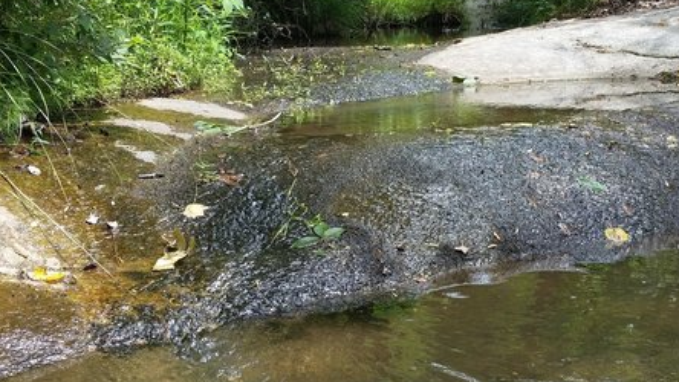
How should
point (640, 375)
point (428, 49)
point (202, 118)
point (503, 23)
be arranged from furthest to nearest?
point (503, 23) → point (428, 49) → point (202, 118) → point (640, 375)

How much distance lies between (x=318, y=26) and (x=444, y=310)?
873 centimetres

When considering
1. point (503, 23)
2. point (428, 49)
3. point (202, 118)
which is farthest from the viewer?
point (503, 23)

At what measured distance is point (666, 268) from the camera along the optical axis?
3.86 meters

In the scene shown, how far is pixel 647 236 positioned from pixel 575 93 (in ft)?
8.96

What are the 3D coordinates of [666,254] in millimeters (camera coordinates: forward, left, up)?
(4042, -1586, -308)

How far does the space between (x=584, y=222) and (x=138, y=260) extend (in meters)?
2.17

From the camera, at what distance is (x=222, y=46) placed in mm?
6619

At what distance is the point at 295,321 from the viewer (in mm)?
3367

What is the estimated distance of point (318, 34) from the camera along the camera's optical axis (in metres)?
11.7

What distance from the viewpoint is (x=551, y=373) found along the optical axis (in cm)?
289

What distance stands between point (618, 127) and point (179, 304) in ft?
9.52

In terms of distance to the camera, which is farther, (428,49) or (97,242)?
(428,49)

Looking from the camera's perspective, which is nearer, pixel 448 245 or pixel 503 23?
pixel 448 245

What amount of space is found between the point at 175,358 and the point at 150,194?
1.16m

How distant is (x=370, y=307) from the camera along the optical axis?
3.49 m

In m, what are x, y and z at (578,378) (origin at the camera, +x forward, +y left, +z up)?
(2.84, -0.81, -0.64)

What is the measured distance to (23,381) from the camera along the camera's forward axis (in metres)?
2.93

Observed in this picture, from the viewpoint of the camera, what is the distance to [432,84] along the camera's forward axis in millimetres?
7403

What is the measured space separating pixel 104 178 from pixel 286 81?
3.15 metres

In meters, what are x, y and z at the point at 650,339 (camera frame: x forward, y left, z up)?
(3.11, -1.16, -0.56)

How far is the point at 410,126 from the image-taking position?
18.3ft
